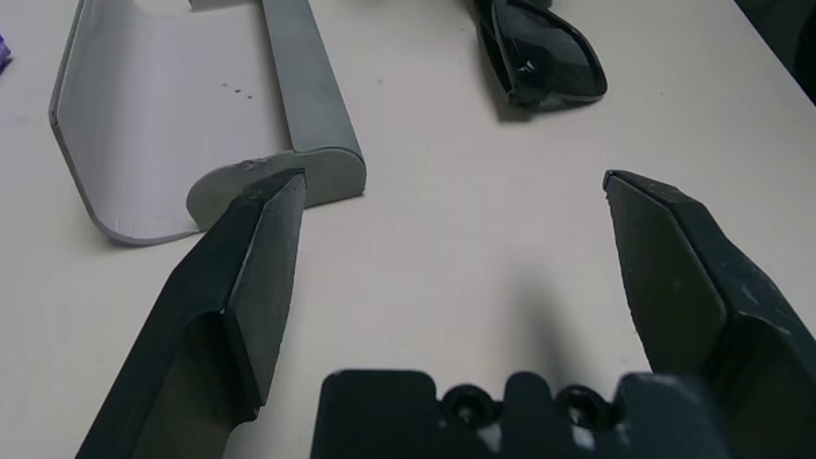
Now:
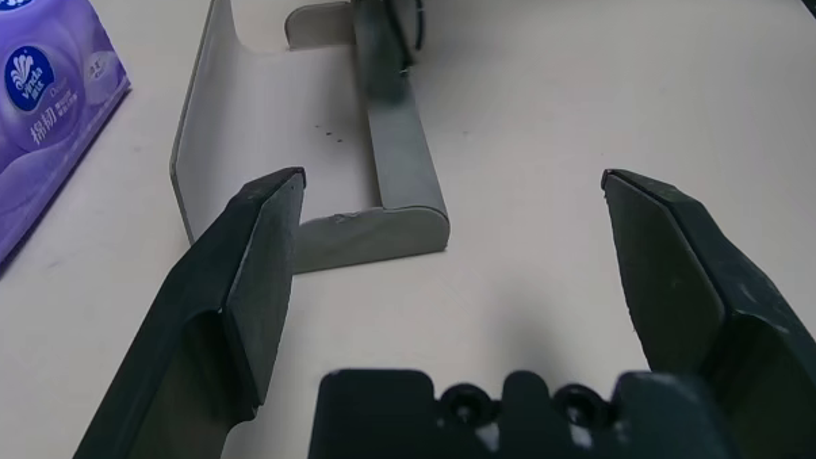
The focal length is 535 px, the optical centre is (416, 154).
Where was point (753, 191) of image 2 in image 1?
[655, 119]
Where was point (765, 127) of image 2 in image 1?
[664, 62]
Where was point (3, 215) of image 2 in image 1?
out of view
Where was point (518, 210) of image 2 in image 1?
[435, 151]
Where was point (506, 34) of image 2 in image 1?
out of view
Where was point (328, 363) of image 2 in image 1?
hidden
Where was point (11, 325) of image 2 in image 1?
out of view
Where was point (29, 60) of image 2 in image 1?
out of view
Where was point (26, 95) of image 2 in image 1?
out of view
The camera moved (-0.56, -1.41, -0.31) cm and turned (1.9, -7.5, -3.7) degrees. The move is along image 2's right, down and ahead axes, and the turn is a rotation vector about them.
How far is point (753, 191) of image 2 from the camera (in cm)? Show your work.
Same point in image 1: (655, 119)
Lens distortion: small
With the camera's turn undone = (655, 119) rotated by (-1.9, 7.5, 3.7) degrees = (746, 154)
Shift in y = 154 - 191 = -37 px
Pixels from centre = 154 - 154 = 0 px
Depth = (focal length · move down - pixels from centre · move ahead) / shift = (535 · (-1.41) - 0 · (-0.31)) / (-37) = (-754.35 - 0) / (-37) = -754.35 / (-37) = 20.4 cm
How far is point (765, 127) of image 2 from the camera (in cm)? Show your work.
Same point in image 1: (664, 62)
Lens distortion: small
With the camera's turn undone = (664, 62) rotated by (-1.9, 7.5, 3.7) degrees = (759, 94)
Shift in y = 94 - 127 = -33 px
Pixels from centre = 94 - 154 = -60 px
Depth = (focal length · move down - pixels from centre · move ahead) / shift = (535 · (-1.41) - (-60) · (-0.31)) / (-33) = (-754.35 - 18.6) / (-33) = -772.95 / (-33) = 23.4 cm
